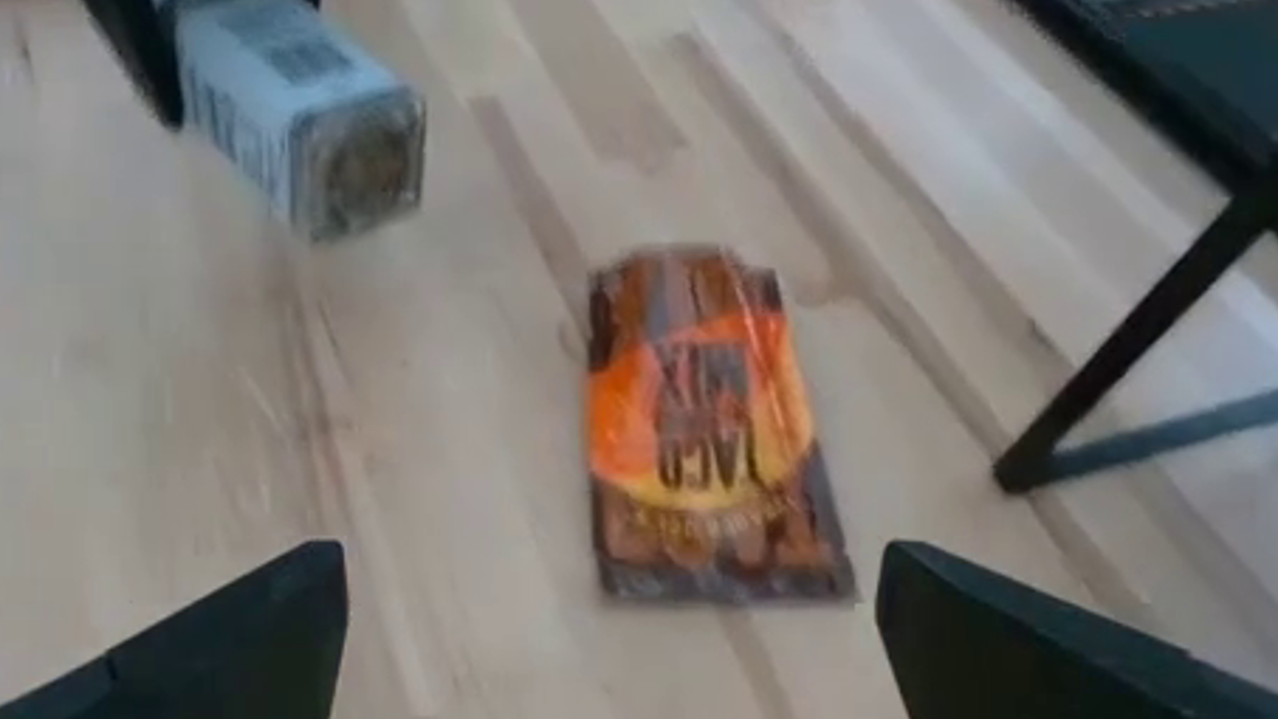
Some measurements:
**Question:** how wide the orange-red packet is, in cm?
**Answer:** 7.6 centimetres wide.

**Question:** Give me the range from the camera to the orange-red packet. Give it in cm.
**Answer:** Maybe 29.1 centimetres.

